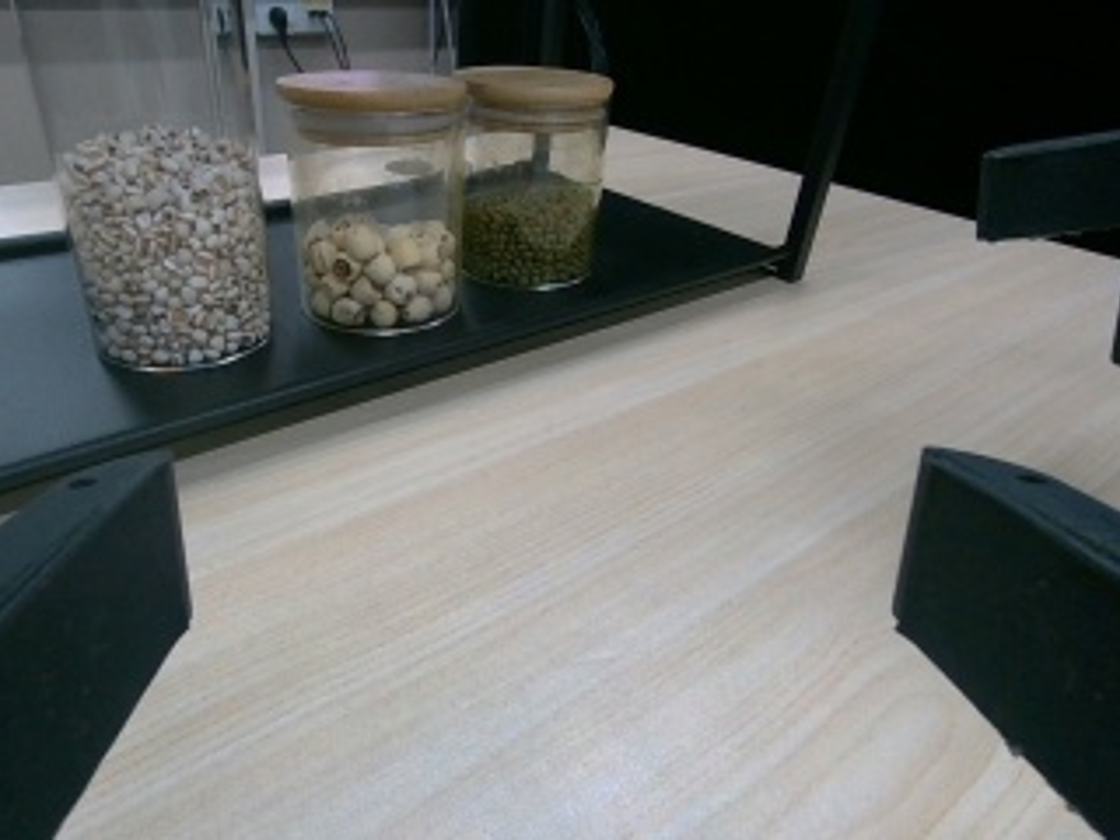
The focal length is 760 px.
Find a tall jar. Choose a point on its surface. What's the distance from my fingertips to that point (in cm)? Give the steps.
Where the fingertips would meet: at (544, 471), depth ≈ 11.4 cm
Tall jar: at (138, 61), depth ≈ 19.6 cm
Forward = object depth - fingertip depth = 19.6 - 11.4 = 8.2 cm
Right of the fingertips ≈ -9.8 cm
Down from the fingertips ≈ -10.1 cm
Total distance = √(forward² + right² + down²) = √(8.2² + (-9.8)² + (-10.1)²) = 16.3 cm
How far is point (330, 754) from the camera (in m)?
0.138
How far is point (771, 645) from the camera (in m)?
0.166
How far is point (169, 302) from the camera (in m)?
0.230
